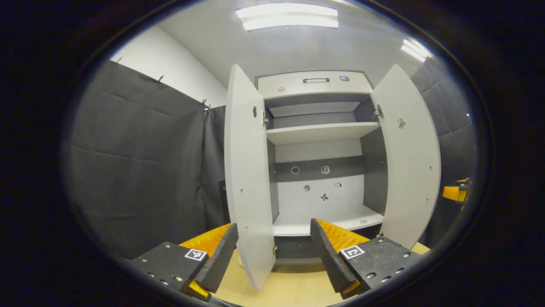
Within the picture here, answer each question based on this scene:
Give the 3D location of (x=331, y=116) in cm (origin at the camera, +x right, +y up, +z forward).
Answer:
(36.2, 27.2, 73.2)

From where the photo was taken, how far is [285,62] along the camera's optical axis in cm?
172.5

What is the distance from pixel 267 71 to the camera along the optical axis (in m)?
1.934

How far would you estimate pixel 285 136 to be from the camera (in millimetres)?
584

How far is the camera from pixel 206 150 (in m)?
1.052

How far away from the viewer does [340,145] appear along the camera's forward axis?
2.352 ft

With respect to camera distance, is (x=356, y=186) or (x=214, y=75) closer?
(x=356, y=186)

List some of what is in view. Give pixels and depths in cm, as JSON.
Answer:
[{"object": "top drawer", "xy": [315, 82], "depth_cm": 49.3}, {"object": "white double-door shoe cabinet", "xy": [317, 132], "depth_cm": 54.4}]

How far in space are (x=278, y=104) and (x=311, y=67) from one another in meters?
1.947

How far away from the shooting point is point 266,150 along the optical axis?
0.535m

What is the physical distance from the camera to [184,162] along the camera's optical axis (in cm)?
87.5

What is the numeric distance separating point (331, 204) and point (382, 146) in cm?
47.4

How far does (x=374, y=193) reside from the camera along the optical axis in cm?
53.8

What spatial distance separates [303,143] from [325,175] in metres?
0.247

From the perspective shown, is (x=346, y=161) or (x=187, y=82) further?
(x=187, y=82)

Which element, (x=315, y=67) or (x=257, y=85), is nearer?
(x=257, y=85)

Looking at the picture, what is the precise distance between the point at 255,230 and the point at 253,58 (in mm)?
2399

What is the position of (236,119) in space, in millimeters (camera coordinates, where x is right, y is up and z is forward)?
(-83, 98, 305)
